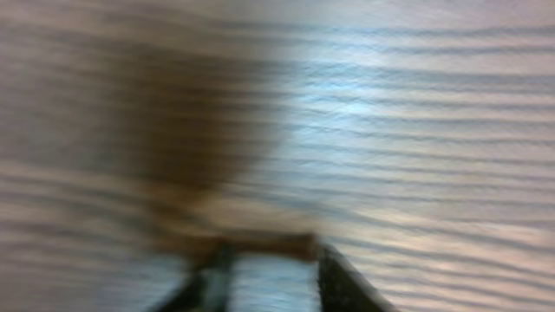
> From this vantage point, how far off is the surface at (x=122, y=85)?
8.4 cm
> From this vantage point, how far off is the surface at (x=343, y=186)?
9.8 cm
> From this vantage point, how far off is the surface at (x=244, y=209)?
9.5 cm
> From this vantage point, how far off is the surface at (x=108, y=243)?
9.2 cm
> From this vantage point, how far off is the surface at (x=524, y=199)?
10.8 cm
> From this vantage point, how far off is the surface at (x=492, y=26)?
9.5 cm
